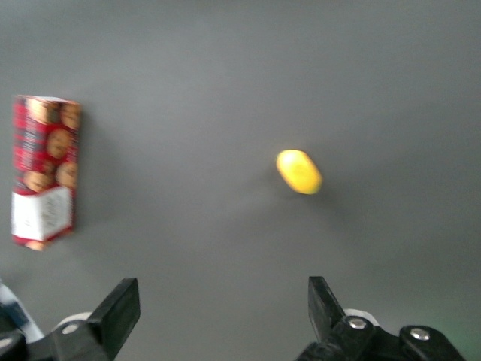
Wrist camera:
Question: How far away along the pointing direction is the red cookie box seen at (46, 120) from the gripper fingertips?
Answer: Projected onto the approach axis, the distance from the fingertips to the red cookie box seen at (46, 120) comes to 30.7cm.

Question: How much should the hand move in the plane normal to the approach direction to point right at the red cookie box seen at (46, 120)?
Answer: Pointing the fingers straight at the red cookie box seen at (46, 120) calls for a shift of 29.0cm left and 10.2cm up.

